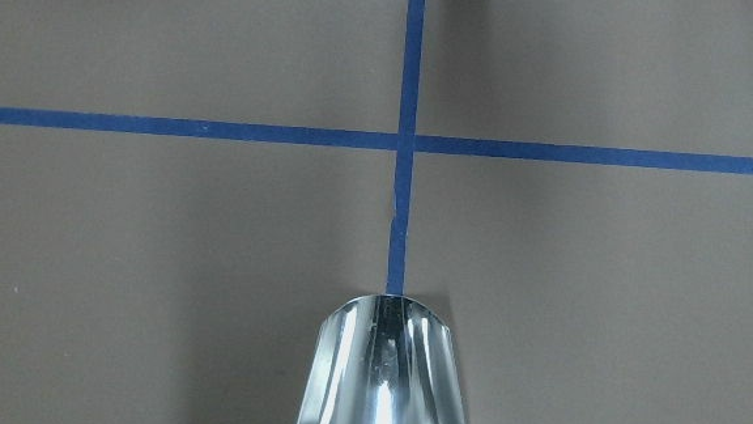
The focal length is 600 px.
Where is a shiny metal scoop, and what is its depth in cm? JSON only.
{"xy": [382, 416], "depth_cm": 32.4}
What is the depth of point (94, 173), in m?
0.356
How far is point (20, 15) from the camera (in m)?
0.360
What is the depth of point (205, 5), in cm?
36.2
